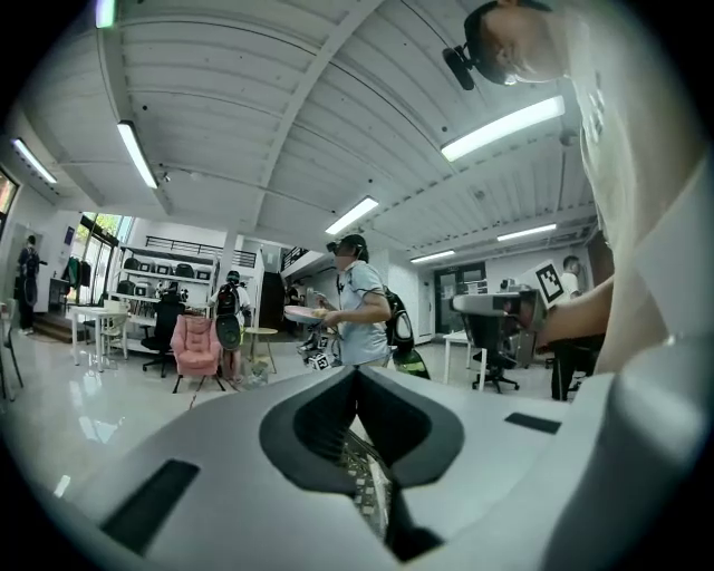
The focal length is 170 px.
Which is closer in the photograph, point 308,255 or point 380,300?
point 380,300

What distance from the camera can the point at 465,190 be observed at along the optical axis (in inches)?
83.76

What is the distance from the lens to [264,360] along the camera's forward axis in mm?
2286

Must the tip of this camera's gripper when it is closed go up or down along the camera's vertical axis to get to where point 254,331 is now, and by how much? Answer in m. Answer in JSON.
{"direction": "down", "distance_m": 0.648}

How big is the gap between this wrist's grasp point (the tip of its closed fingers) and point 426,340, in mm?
6036

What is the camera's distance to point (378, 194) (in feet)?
8.118

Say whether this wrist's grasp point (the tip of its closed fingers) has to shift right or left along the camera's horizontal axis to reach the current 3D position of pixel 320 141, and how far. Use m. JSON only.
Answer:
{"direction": "left", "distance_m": 0.413}

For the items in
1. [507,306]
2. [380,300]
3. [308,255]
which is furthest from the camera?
[308,255]

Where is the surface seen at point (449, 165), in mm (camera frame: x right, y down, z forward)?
(1180, -1535, 1732)

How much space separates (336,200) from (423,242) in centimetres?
262.8

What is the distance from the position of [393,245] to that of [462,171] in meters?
2.713

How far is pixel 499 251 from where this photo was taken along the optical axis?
397.3 centimetres

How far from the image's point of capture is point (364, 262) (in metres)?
0.990

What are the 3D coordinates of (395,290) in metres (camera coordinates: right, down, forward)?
(1.058, 0.152, 4.542)

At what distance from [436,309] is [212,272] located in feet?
21.114

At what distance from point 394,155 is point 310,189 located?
1.334 m

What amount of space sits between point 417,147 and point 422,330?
16.276 ft

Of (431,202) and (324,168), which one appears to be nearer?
(324,168)

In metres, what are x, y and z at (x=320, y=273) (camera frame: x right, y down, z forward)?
(-1.447, -0.450, 6.630)

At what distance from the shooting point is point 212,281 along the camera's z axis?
2.425m

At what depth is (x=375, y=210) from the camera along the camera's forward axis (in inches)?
114.37

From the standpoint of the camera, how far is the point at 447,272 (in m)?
5.556

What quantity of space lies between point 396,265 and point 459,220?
2086 mm

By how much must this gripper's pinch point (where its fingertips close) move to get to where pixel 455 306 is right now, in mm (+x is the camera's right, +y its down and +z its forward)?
(144, -21, 126)

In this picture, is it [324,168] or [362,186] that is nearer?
[324,168]

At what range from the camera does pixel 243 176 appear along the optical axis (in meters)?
1.930

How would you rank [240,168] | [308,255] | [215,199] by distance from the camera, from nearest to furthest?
1. [240,168]
2. [215,199]
3. [308,255]
